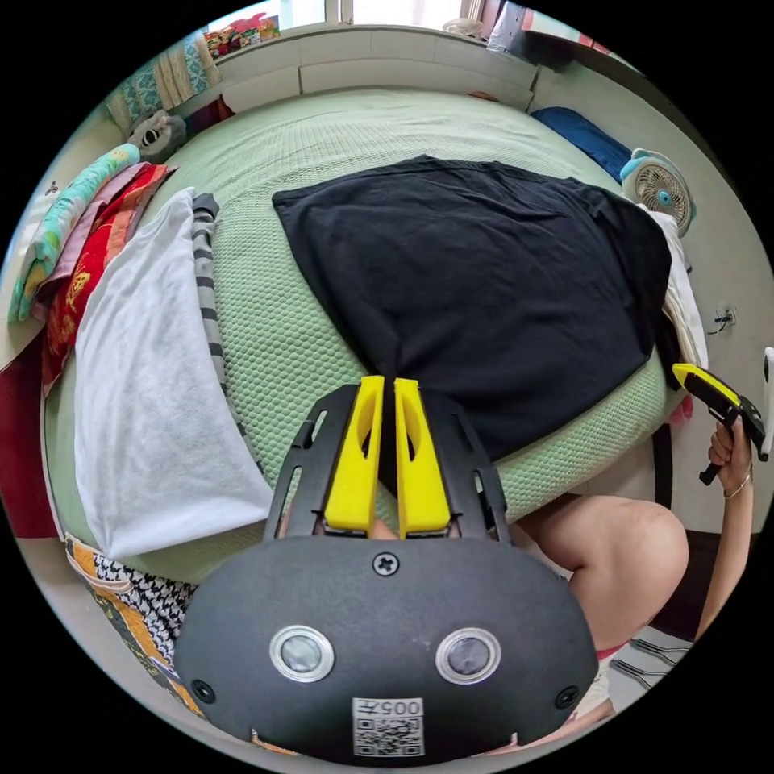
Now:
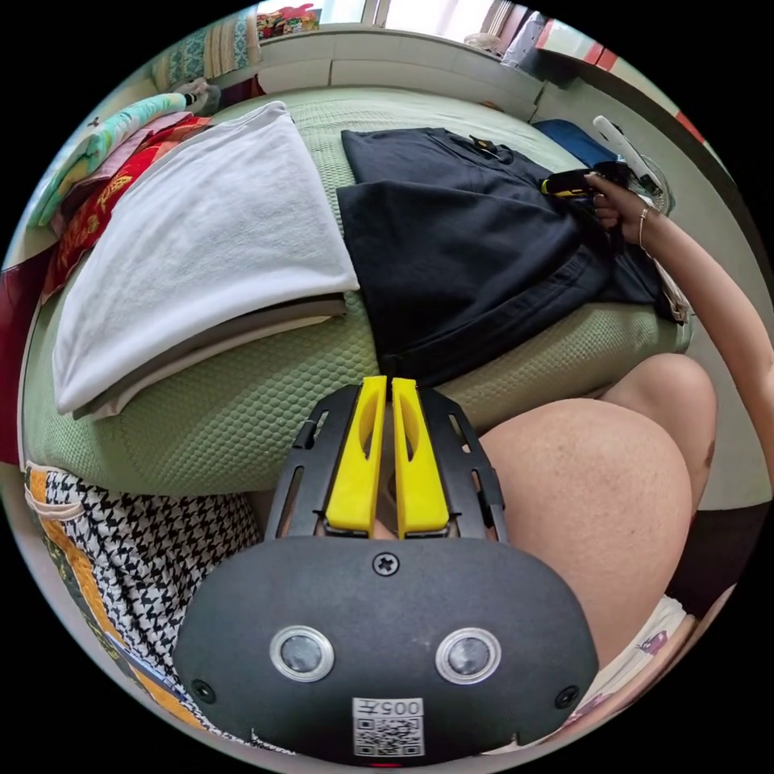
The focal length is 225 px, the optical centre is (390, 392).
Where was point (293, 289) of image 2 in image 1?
[233, 521]
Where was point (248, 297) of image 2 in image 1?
[206, 524]
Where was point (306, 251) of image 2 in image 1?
[231, 486]
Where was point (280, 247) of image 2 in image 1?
[210, 480]
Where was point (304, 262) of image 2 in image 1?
[232, 495]
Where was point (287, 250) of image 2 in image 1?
[216, 483]
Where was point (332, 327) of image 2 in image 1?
hidden
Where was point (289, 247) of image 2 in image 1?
[216, 480]
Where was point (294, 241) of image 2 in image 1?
[218, 476]
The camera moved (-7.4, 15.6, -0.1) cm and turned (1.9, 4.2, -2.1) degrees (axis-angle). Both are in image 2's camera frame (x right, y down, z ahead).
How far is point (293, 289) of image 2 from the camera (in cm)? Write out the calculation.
Same point in image 1: (233, 521)
Lens distortion: too large to triangulate
Depth ≈ 11.8 cm
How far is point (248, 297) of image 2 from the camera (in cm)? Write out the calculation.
Same point in image 1: (206, 524)
Lens distortion: too large to triangulate
Depth ≈ 10.9 cm
